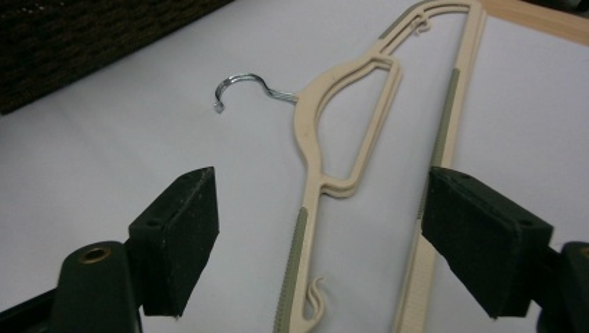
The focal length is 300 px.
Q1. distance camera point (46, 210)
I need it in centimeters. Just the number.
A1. 22.2

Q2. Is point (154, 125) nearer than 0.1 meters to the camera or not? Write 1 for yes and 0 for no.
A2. 0

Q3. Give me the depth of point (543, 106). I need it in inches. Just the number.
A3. 9.6

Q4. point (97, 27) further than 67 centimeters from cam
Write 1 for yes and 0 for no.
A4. 0

